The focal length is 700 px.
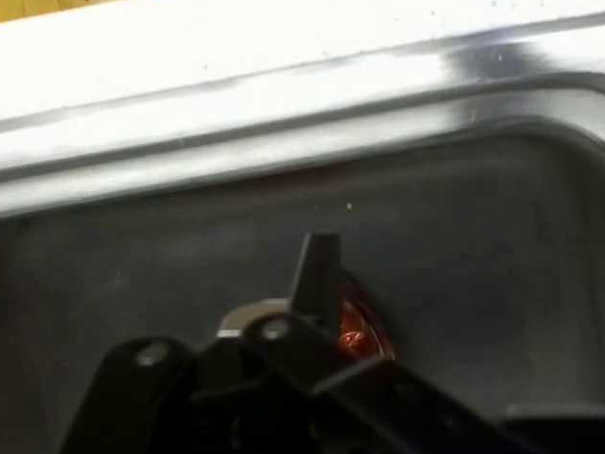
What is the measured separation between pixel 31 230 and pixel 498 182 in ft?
0.908

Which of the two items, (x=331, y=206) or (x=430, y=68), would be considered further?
(x=331, y=206)

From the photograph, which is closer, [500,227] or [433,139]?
[433,139]

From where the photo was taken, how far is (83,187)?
31.9 cm

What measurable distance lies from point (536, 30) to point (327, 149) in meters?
0.101

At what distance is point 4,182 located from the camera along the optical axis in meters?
0.322

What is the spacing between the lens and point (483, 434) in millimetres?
84

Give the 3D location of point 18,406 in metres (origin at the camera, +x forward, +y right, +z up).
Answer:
(0.442, -0.162, -0.103)

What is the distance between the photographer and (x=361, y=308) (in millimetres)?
437

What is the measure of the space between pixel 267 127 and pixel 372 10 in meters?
0.066

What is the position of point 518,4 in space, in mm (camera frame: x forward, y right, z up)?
(276, 88, 92)

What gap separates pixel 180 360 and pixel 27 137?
8.99 inches

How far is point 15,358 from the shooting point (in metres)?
0.448

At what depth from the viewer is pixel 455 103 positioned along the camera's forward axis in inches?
11.22

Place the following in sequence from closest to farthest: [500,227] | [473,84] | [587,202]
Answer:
[473,84], [587,202], [500,227]

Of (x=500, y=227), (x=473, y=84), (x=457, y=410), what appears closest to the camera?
(x=457, y=410)

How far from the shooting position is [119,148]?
305 mm

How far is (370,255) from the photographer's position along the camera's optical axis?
0.434 metres

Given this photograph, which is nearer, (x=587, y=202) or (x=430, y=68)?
(x=430, y=68)

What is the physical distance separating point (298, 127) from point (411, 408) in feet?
0.714

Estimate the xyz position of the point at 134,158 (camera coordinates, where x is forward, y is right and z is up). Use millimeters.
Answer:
(312, -71, 30)

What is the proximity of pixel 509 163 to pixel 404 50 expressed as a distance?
140mm

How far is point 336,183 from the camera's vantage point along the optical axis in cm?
42.5
